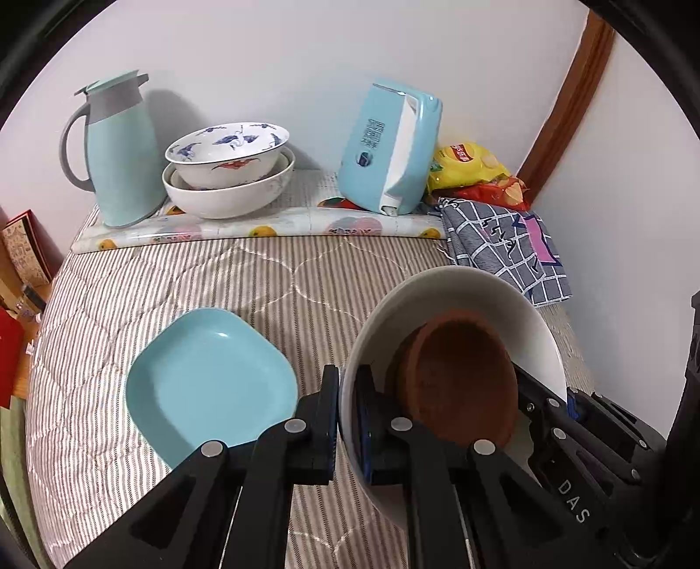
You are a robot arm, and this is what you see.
Input: Tell me the distance from the viewpoint to the surface at (x=339, y=163). (in mm) Digits only.
Output: 471
Input: How far does the surface at (x=323, y=498) lie from the point of view of this shot (mm)? Digits only.
Output: 195
Input: Which object has the greater depth, the surface at (x=366, y=143) or the surface at (x=552, y=290)?
Output: surface at (x=552, y=290)
Input: I need to know which of the surface at (x=501, y=361) and the surface at (x=557, y=428) is farther from the camera.
Output: surface at (x=501, y=361)
Input: Need depth of the surface at (x=278, y=103) from the camera. (in mm) Digits only.
Output: 347
Input: If you measured straight from the surface at (x=278, y=103) to the surface at (x=501, y=361) with a ruler, what would you get (mm)? Digits only.
Output: 471
Input: Any idea how far the surface at (x=366, y=143) is from the surface at (x=339, y=163) (mm)? Digits only.
Output: 153
